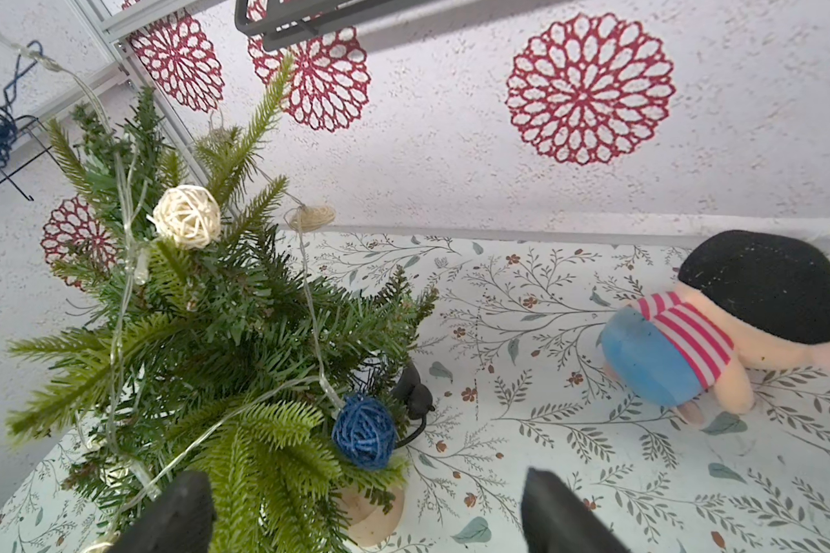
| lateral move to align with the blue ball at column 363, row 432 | 0.3 cm to the left |
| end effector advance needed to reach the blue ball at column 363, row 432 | 8.1 cm |
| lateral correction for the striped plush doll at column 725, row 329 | right |
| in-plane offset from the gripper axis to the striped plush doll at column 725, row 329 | 28.6 cm to the right / 12.0 cm down |
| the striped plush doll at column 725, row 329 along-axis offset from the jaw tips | 22.5 cm |
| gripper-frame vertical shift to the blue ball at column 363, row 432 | 7.1 cm down |
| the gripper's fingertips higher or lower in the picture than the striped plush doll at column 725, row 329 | lower |
